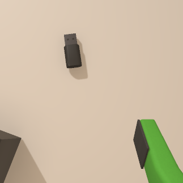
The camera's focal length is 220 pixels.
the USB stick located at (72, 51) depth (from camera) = 21.1 cm.
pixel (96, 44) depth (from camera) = 22.3 cm.
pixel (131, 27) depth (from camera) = 23.0 cm.
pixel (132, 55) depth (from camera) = 22.4 cm.
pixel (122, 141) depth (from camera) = 20.7 cm.
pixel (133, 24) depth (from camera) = 23.1 cm.
